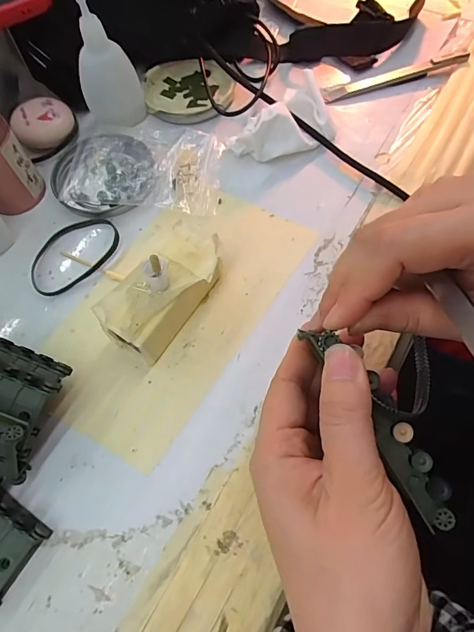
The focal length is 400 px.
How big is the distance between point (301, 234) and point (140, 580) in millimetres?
231

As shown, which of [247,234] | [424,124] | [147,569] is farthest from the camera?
[424,124]

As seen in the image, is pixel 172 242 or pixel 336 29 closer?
pixel 172 242

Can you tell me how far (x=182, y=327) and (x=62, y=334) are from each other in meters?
0.080

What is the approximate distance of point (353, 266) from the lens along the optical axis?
168 mm

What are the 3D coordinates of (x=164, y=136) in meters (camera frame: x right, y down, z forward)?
(-0.058, -0.143, 0.322)

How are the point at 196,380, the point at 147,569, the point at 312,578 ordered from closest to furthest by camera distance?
the point at 312,578, the point at 147,569, the point at 196,380

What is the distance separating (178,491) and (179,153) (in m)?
0.238

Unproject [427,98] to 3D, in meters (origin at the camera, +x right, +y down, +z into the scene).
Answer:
(0.161, -0.184, 0.339)

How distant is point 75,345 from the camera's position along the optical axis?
260 millimetres

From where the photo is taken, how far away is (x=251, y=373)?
0.809 feet

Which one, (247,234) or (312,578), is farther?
(247,234)

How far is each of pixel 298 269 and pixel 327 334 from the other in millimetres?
111

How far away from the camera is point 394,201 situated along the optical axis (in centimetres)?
28.9

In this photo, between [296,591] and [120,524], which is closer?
[296,591]

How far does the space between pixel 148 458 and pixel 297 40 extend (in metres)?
0.365

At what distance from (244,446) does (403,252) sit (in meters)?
0.138

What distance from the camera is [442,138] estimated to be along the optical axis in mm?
311

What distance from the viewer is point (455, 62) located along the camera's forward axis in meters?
0.344

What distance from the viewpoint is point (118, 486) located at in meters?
0.222

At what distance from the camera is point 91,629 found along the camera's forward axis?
0.641 feet

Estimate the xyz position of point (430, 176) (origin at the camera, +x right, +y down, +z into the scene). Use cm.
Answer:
(14.4, -10.3, 29.8)

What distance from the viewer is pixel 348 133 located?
325mm
